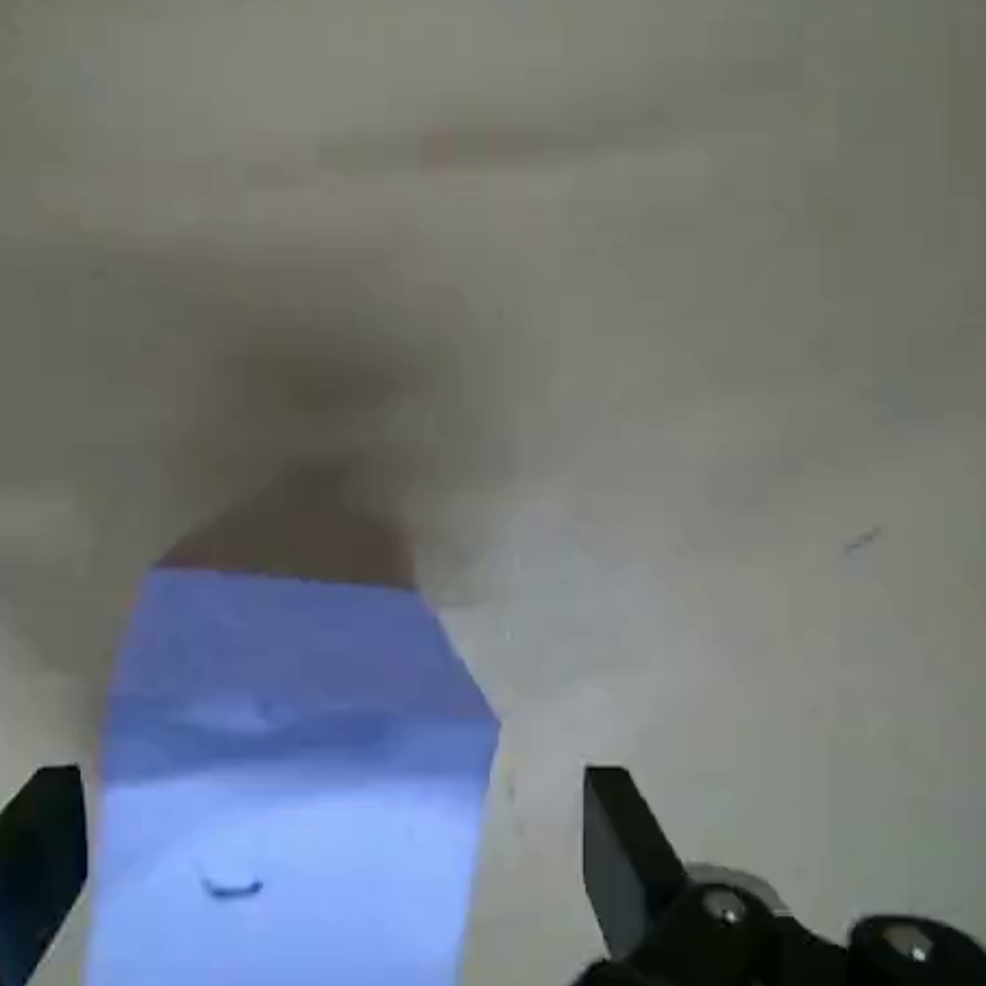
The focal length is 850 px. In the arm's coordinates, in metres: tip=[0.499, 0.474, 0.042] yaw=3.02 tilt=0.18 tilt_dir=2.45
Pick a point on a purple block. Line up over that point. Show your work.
Purple block: pixel (292, 747)
Where the gripper would land: (341, 773)
Error right in the picture ≈ -0.010 m
Error up in the picture ≈ 0.022 m
Picture right, in the arm's axes = (cos(yaw), sin(yaw)) = (cos(3.02), sin(3.02)) = (-0.993, 0.121)
Picture up, in the arm's axes = (-sin(yaw), cos(yaw)) = (-0.121, -0.993)
Move = error right × picture right + error up × picture up = -0.010 × (-0.993, 0.121) + 0.022 × (-0.121, -0.993) = (0.007, -0.023) m
Goal = tip + move = (0.499, 0.474) + (0.007, -0.023) = (0.506, 0.451) m
Distance to move = √(0.007² + (-0.023)²) = 0.024 m
Lined up to begin with (within 0.02 m)? 0.024 ≥ 0.02, so no
